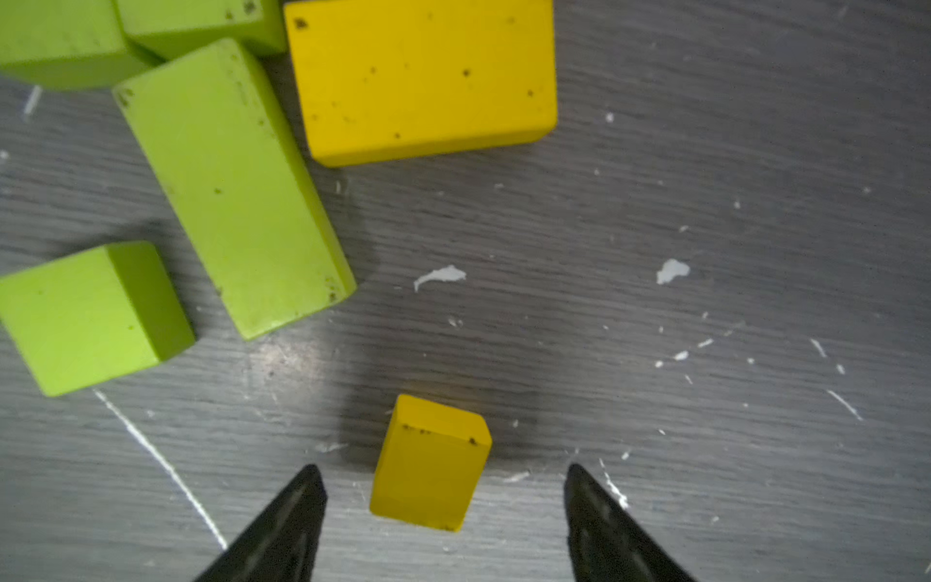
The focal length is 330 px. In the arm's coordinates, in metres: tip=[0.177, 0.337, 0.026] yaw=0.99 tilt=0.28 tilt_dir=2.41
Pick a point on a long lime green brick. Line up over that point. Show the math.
Long lime green brick: at (232, 185)
Where the gripper would land: (453, 477)
Error right in the image: about -0.053 m
Error up in the image: about 0.077 m
Image right, in the arm's axes = (cos(yaw), sin(yaw)) = (cos(0.99), sin(0.99)) = (0.549, 0.836)
Image up, in the arm's axes = (-sin(yaw), cos(yaw)) = (-0.836, 0.549)
Move = error right * image right + error up * image up = -0.053 * (0.549, 0.836) + 0.077 * (-0.836, 0.549) = (-0.093, -0.002) m
Target = tip + move = (0.177, 0.337) + (-0.093, -0.002) = (0.084, 0.335) m
Length of the move = sqrt((-0.093)^2 + (-0.002)^2) = 0.093 m
Lined up to begin with (within 0.02 m)? 0.093 >= 0.02, so no
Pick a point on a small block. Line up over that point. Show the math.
Small block: at (431, 462)
Where the gripper would land: (453, 477)
Error right in the image: about -0.007 m
Error up in the image: about 0.005 m
Image right, in the arm's axes = (cos(yaw), sin(yaw)) = (cos(0.99), sin(0.99)) = (0.549, 0.836)
Image up, in the arm's axes = (-sin(yaw), cos(yaw)) = (-0.836, 0.549)
Move = error right * image right + error up * image up = -0.007 * (0.549, 0.836) + 0.005 * (-0.836, 0.549) = (-0.008, -0.003) m
Target = tip + move = (0.177, 0.337) + (-0.008, -0.003) = (0.169, 0.334) m
Length of the move = sqrt((-0.008)^2 + (-0.003)^2) = 0.009 m
Lined up to begin with (within 0.02 m)? 0.009 < 0.02, so yes
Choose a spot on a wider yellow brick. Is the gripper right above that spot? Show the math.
Wider yellow brick: at (423, 81)
Where the gripper would land: (453, 477)
Error right in the image: about -0.008 m
Error up in the image: about 0.099 m
Image right, in the arm's axes = (cos(yaw), sin(yaw)) = (cos(0.99), sin(0.99)) = (0.549, 0.836)
Image up, in the arm's axes = (-sin(yaw), cos(yaw)) = (-0.836, 0.549)
Move = error right * image right + error up * image up = -0.008 * (0.549, 0.836) + 0.099 * (-0.836, 0.549) = (-0.087, 0.048) m
Target = tip + move = (0.177, 0.337) + (-0.087, 0.048) = (0.090, 0.385) m
Length of the move = sqrt((-0.087)^2 + 0.048^2) = 0.099 m
Lined up (within 0.02 m)? 0.099 >= 0.02, so no
